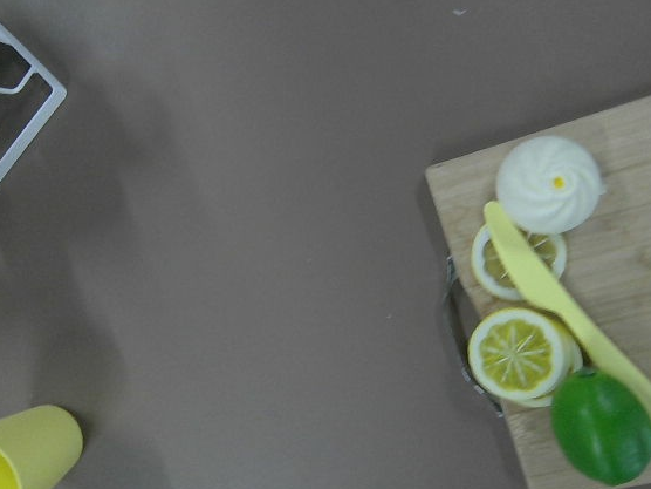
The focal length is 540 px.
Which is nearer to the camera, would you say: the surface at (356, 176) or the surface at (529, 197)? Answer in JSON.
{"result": "surface at (529, 197)"}

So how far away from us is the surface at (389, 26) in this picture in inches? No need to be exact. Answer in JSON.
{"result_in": 15}

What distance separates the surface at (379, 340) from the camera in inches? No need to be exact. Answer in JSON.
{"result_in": 15}

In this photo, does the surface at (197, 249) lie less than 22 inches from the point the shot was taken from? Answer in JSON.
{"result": true}

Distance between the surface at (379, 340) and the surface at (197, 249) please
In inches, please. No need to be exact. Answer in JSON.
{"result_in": 6}

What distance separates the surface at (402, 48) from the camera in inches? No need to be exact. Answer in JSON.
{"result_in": 15}

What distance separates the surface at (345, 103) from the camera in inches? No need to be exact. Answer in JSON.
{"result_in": 15}

